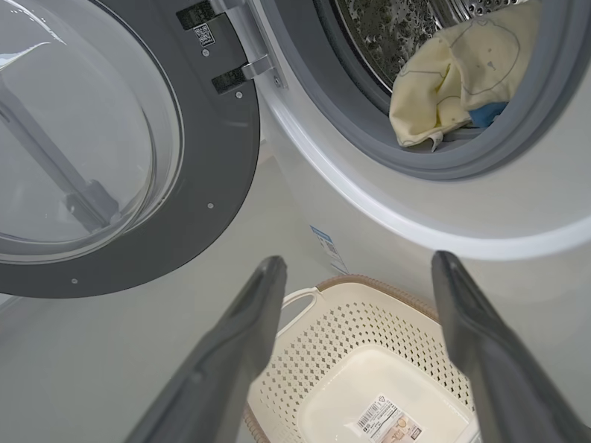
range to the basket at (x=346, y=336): 56.4 centimetres
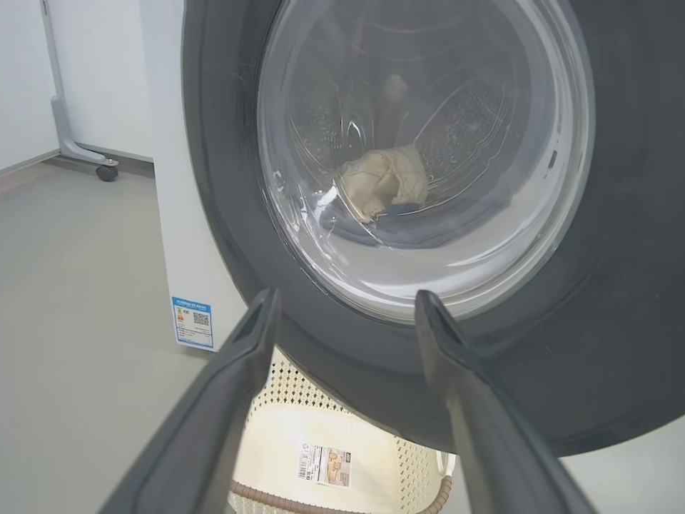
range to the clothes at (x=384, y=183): 48.4 centimetres
